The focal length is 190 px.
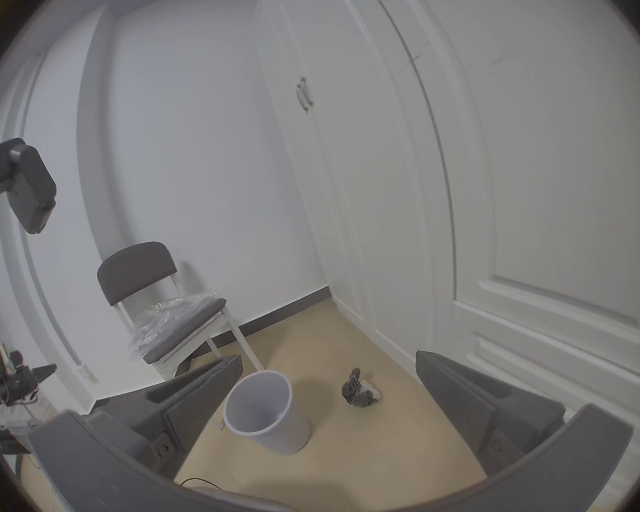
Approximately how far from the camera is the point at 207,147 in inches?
35.84

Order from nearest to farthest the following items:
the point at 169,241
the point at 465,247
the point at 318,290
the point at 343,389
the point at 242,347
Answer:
the point at 465,247
the point at 343,389
the point at 242,347
the point at 169,241
the point at 318,290

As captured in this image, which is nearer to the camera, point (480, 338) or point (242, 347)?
point (480, 338)

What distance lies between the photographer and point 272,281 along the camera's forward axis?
1.196m

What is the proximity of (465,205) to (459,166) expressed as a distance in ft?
0.203

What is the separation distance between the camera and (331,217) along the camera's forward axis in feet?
2.368

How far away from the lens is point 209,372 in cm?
6.6

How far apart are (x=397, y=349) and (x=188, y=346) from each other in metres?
0.748

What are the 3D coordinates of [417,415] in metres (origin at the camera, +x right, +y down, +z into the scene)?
(0.320, 0.523, 0.453)

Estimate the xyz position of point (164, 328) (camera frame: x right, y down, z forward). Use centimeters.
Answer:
(-52.7, 23.8, 50.0)

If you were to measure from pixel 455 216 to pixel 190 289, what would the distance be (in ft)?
4.200

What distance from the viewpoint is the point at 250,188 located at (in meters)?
1.050

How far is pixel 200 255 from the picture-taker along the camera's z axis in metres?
1.004

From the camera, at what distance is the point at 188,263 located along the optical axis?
983 millimetres

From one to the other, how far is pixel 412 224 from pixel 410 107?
22.5 centimetres

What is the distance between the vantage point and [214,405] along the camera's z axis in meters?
0.061

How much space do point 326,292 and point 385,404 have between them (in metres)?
0.878

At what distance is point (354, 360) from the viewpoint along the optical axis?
30.56 inches

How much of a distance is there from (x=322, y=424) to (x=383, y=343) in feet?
1.295

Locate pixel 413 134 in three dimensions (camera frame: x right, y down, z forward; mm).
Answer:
(163, -217, 277)

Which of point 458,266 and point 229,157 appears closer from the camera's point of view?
point 458,266

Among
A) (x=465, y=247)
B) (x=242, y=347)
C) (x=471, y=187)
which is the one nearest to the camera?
(x=471, y=187)
